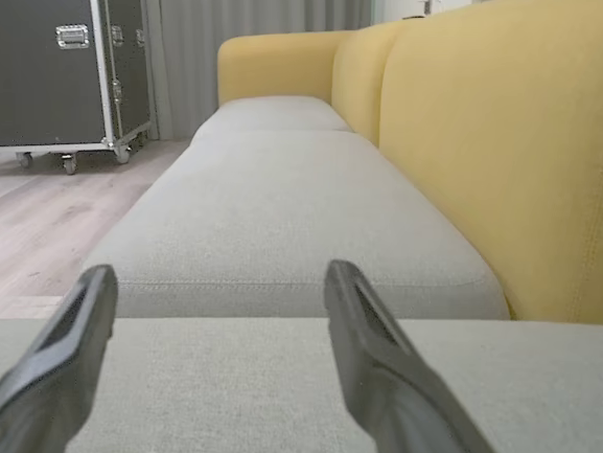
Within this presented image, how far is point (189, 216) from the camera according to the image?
76.8cm

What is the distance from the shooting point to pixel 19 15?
7.470 ft

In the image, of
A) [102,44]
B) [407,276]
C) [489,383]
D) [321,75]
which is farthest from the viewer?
[321,75]

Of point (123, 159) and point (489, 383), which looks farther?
point (123, 159)

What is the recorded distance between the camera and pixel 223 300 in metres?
0.627

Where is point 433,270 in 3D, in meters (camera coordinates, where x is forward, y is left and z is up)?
(0.672, -0.159, -0.055)

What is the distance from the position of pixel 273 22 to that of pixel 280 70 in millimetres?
882

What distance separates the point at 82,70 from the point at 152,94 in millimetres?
945

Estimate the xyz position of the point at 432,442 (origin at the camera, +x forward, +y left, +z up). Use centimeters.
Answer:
(7.1, -1.7, -2.8)

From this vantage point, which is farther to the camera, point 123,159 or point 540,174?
point 123,159

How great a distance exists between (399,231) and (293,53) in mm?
2098

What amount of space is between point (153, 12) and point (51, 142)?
131.7 centimetres

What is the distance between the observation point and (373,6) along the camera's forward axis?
3.288 m

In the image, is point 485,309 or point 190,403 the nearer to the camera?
point 190,403

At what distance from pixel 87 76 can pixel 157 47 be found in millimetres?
1082

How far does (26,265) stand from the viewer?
57.71 inches

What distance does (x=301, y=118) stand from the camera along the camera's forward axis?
188.2 cm

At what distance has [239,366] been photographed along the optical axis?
37.7 centimetres

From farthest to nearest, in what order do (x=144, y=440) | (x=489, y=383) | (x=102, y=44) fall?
1. (x=102, y=44)
2. (x=489, y=383)
3. (x=144, y=440)

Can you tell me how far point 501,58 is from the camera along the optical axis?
0.778 meters

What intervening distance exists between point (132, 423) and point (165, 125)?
11.259 feet

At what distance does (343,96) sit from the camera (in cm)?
221.0

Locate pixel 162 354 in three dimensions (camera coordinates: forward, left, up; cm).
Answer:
(39.1, 10.9, -10.0)
